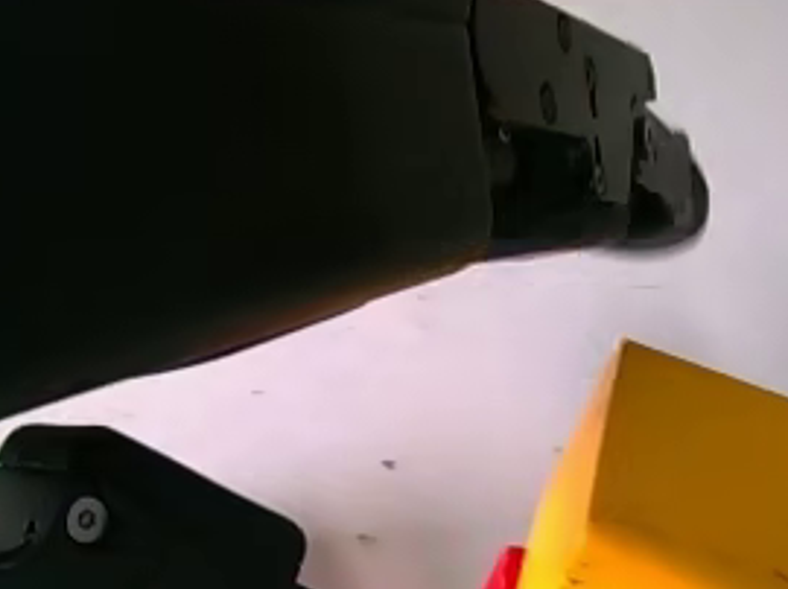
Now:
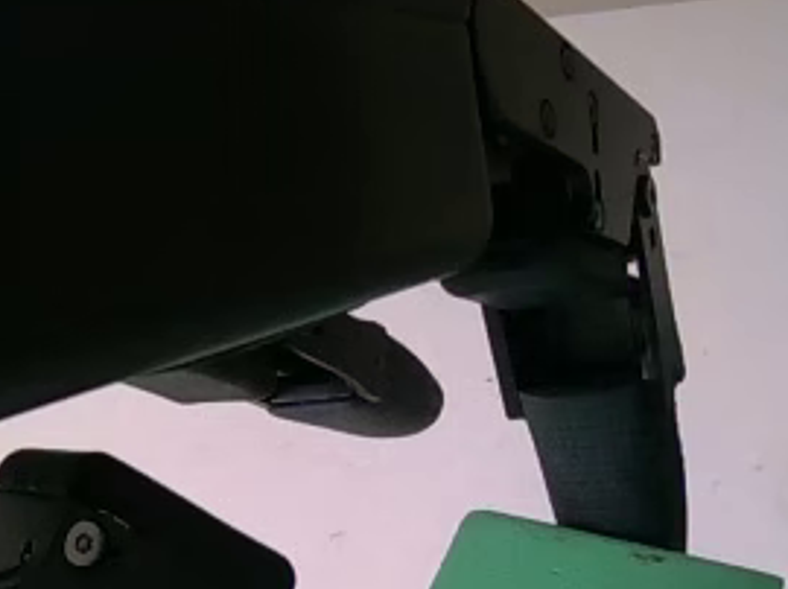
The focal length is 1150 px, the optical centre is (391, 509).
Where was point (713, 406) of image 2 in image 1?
[771, 145]
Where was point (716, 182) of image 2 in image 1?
out of view
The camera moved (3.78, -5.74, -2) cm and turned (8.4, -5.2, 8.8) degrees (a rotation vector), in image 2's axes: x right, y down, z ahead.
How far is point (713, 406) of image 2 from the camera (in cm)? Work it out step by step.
In image 1: (771, 145)
Lens distortion: small
Corrected for the turn = (771, 145) rotated by (-8.4, 5.2, -8.8) degrees = (825, 254)
Shift in y = 254 - 406 = -152 px
Pixels from centre = 254 - 509 = -255 px
Depth = (focal length * move down - pixels from centre * move ahead) / shift = (1150 * (-5.74) - (-255) * (-2)) / (-152) = (-6601 - 510) / (-152) = -7111 / (-152) = 46.8 cm
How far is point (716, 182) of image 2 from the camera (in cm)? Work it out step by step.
In image 1: out of view, so can't triangulate
Depth ≈ 58.7 cm
